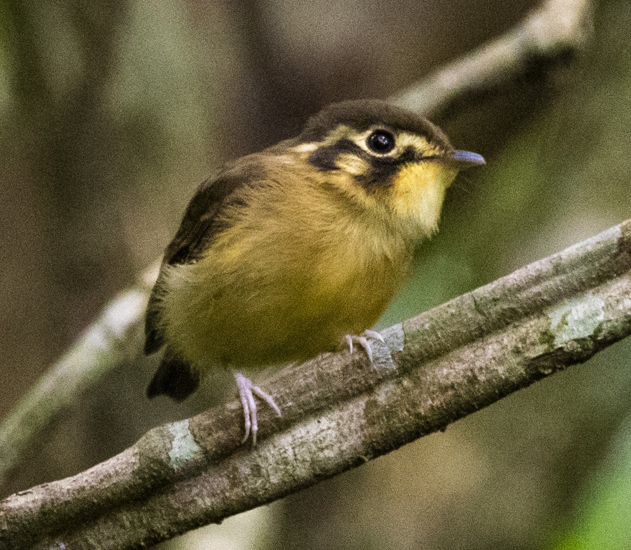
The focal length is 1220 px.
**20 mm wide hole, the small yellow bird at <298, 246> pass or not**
No.

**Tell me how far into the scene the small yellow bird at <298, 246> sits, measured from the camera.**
Approximately 9.1 in.

